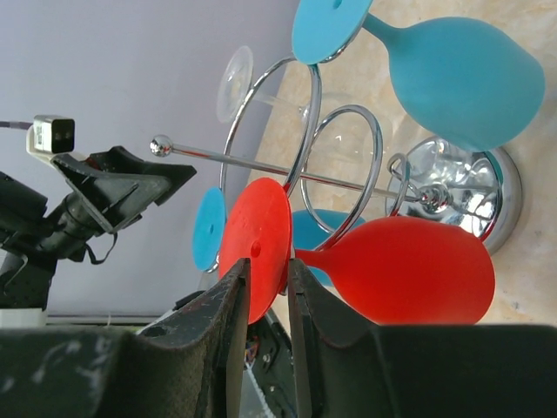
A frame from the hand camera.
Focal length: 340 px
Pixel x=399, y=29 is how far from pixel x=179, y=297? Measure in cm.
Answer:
89.9 centimetres.
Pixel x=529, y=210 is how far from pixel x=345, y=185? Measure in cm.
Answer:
16.5 centimetres.
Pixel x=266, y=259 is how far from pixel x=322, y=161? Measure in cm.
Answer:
43.5 centimetres.
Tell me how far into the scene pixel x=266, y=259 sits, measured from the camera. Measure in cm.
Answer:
15.8 centimetres.
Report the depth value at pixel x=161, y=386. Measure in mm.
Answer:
45 millimetres.
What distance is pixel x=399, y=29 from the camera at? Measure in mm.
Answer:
231 millimetres.
